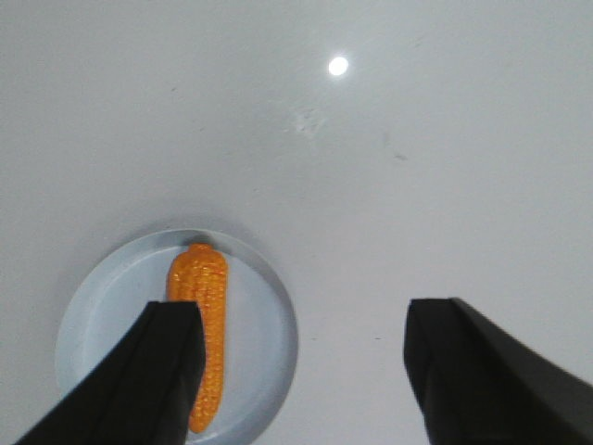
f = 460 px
Pixel 452,352: less than 6 inches from camera? yes
What is the Euclidean distance between pixel 143,58 and pixel 454,425? Estimated: 16.0 inches.
Looking at this photo, what's the depth of pixel 452,212? Roughly 16.5 inches from the viewpoint.
Camera-to-pixel 69,24 range? I'd say 16.0 inches.
How far away does pixel 227,338 sit from the point where this was shot? About 14.9 inches from the camera.
What's the distance between pixel 452,352 and pixel 452,212? It comes to 13.7 inches.
